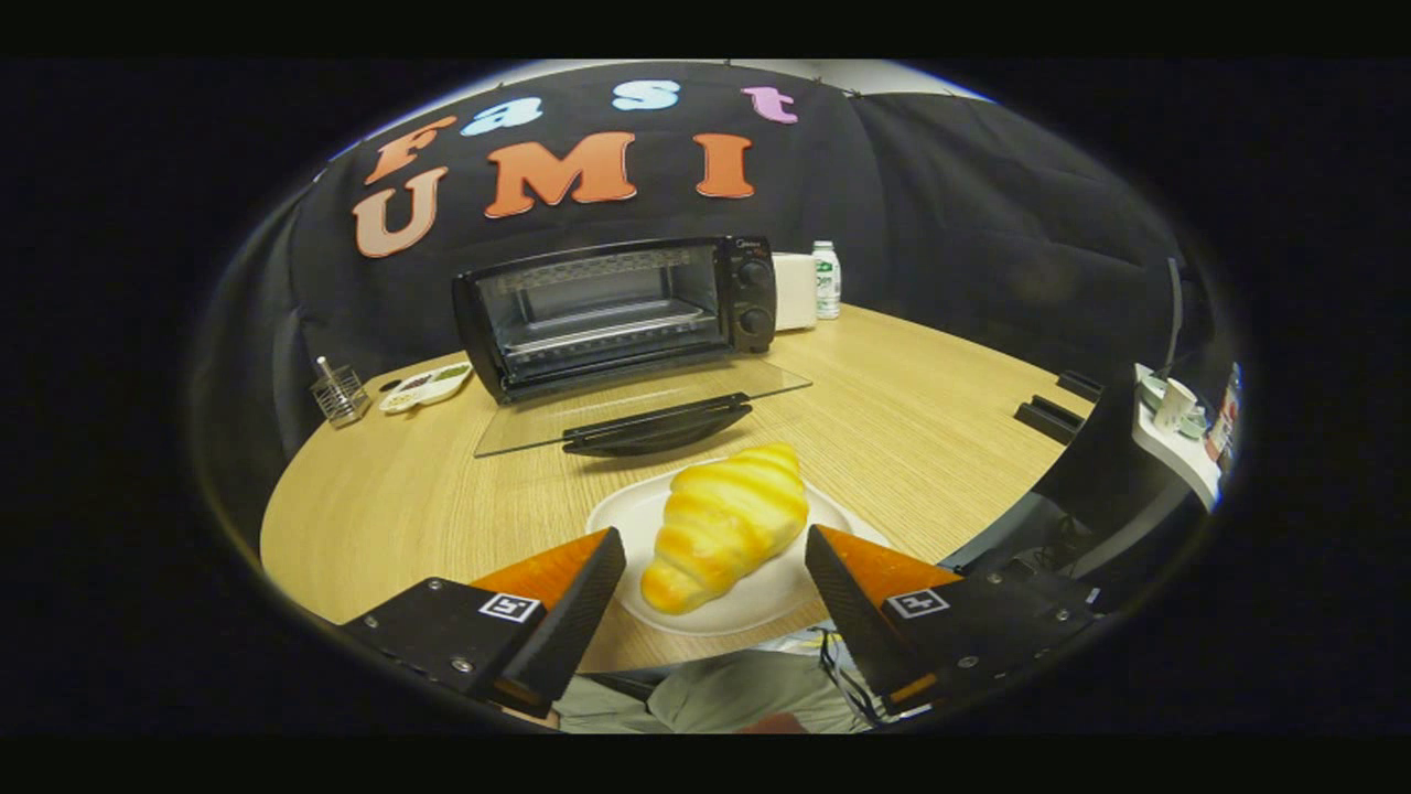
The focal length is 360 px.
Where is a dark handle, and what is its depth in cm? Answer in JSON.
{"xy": [657, 427], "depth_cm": 25.5}
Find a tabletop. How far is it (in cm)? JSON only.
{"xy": [915, 408], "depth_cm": 33.0}
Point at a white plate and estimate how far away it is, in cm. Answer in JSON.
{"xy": [772, 601], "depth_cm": 16.0}
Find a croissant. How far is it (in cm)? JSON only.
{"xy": [724, 525], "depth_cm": 15.3}
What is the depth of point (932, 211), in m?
0.739
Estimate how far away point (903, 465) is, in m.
0.258
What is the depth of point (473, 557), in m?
0.192
